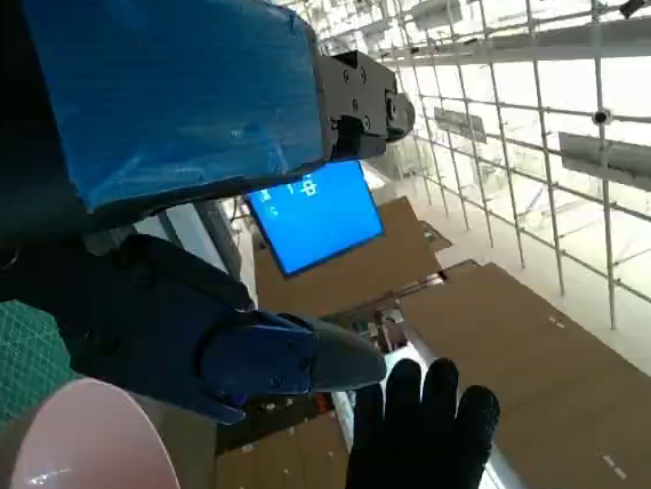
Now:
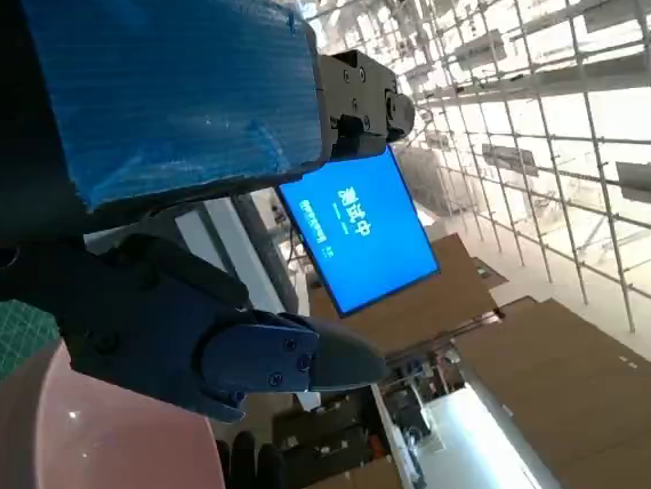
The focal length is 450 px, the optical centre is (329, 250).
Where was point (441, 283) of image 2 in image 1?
[388, 246]
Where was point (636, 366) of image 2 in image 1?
[563, 326]
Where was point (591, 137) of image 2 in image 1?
[537, 106]
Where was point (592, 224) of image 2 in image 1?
[533, 192]
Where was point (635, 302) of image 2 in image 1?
[567, 266]
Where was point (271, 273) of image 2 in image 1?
[212, 232]
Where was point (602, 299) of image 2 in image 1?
[537, 264]
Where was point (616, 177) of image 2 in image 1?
[557, 147]
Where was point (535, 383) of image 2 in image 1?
[472, 342]
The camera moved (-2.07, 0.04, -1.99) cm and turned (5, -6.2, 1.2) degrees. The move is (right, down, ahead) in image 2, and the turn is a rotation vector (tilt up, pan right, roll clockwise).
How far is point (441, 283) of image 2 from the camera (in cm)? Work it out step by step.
In image 1: (388, 246)
Lens distortion: small
Without the rotation = (388, 246) rotated by (-5, 6.2, -1.2) degrees = (439, 284)
Disparity in x = 439 - 441 = -2 px, too small to triangulate
Depth by eye ≈ 401.1 cm
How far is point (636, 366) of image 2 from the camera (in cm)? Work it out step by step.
In image 1: (563, 326)
Lens distortion: small
Without the rotation = (563, 326) rotated by (-5, 6.2, -1.2) degrees = (636, 368)
Disparity in y = 368 - 366 = 2 px, too small to triangulate
Depth by eye ≈ 244.2 cm
